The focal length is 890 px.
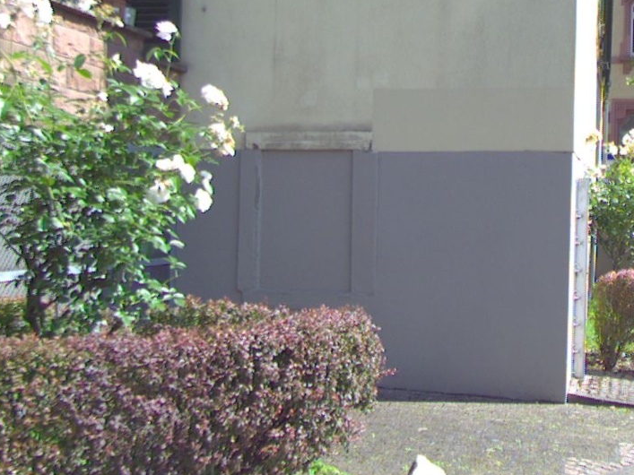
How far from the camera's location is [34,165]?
3.82m

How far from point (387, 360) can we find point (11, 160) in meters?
3.54

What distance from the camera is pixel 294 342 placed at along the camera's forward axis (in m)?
6.71

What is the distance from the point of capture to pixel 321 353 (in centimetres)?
667

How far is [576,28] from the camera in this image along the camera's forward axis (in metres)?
6.04

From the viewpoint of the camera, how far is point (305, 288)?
6721mm

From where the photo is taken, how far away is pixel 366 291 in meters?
6.55

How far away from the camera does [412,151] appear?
642 cm

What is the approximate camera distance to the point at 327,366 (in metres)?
6.65

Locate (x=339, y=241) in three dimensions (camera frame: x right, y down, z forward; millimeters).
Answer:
(188, 28, 6606)

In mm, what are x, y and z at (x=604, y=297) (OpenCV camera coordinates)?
(2366, 467, 7073)

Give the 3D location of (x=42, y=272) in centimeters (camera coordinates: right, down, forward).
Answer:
(-103, 12, 350)

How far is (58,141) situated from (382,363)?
365 centimetres

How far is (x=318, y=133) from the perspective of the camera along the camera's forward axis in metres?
6.65

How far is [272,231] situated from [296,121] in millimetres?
816

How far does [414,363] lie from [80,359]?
272cm
